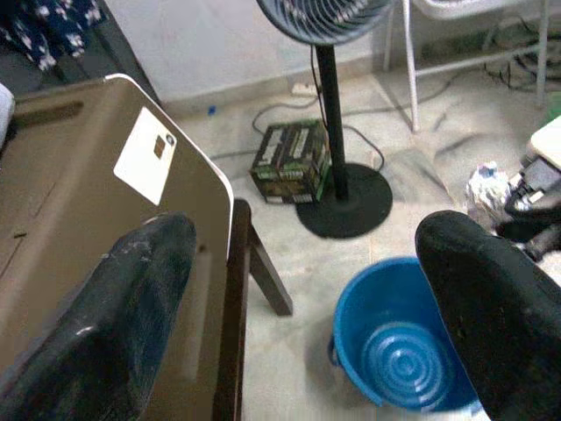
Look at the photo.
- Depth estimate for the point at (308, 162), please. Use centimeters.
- 100.7 cm
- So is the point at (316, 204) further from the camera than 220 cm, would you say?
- No
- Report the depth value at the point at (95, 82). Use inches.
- 13.3 in
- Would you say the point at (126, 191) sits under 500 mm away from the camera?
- Yes
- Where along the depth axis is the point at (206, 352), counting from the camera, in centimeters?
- 34.0 cm
